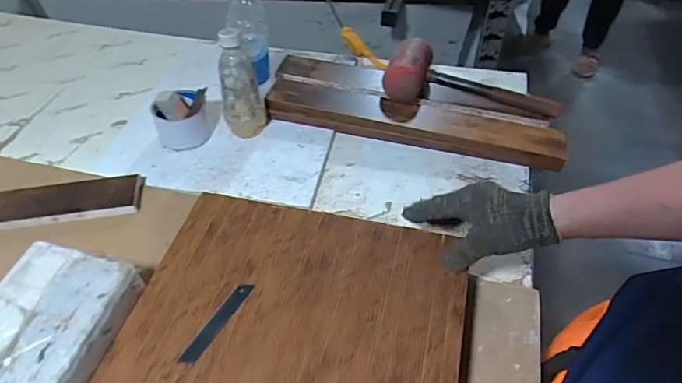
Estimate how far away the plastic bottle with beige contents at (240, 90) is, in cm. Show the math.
Endpoints: (227, 28), (250, 138)
Physical size ≈ 16.8 cm
Apparent size = √((250 − 227)² + (138 − 28)²) = 112 px
Focal length ≈ 490 px
Depth = focal length × physical size ÷ apparent size = 490 × 16.8 ÷ 112 = 73.5 cm
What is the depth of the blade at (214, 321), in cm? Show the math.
Endpoints: (248, 284), (184, 362)
Physical size ≈ 10.1 cm
Apparent size = √((248 − 184)² + (362 − 284)²) = 101 px
Depth = focal length × physical size ÷ apparent size = 490 × 10.1 ÷ 101 = 49.0 cm
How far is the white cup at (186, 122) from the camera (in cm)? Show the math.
Endpoints: (154, 124), (214, 124)
Physical size ≈ 9.3 cm
Apparent size = 214 − 154 = 60 px
Depth = focal length × physical size ÷ apparent size = 490 × 9.3 ÷ 60 = 76.0 cm
